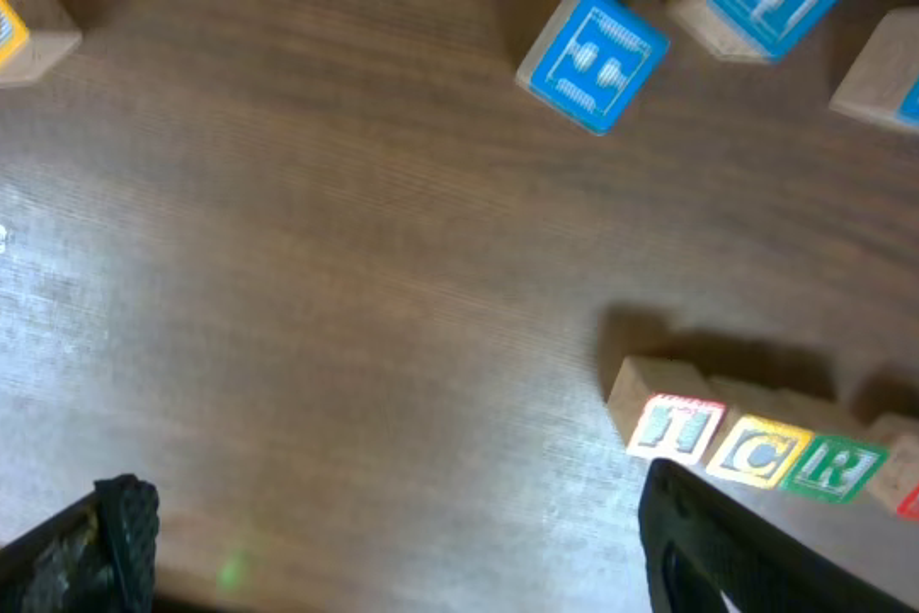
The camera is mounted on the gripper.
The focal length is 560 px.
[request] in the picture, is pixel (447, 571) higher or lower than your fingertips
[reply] Lower.
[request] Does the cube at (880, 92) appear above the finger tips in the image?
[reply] Yes.
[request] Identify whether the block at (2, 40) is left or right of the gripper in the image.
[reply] Left.
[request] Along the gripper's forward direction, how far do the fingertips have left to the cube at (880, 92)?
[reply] 11cm.
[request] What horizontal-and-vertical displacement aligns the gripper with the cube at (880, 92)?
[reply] Right: 16cm and up: 6cm.
